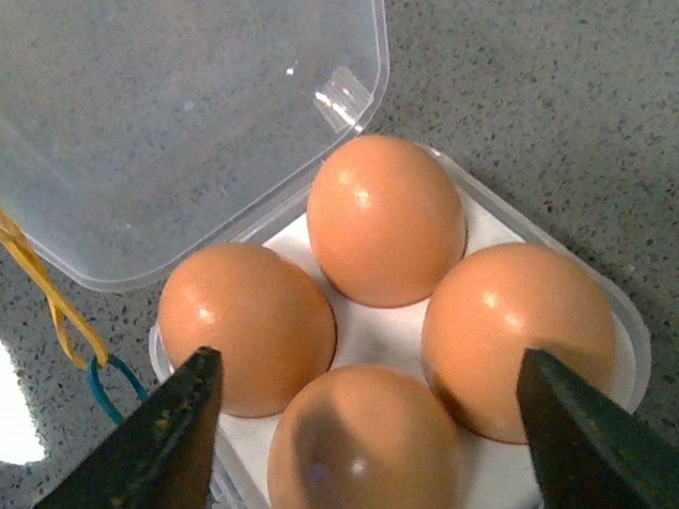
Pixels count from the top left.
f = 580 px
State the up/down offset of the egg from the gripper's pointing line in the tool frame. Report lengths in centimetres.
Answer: 2.2 cm down
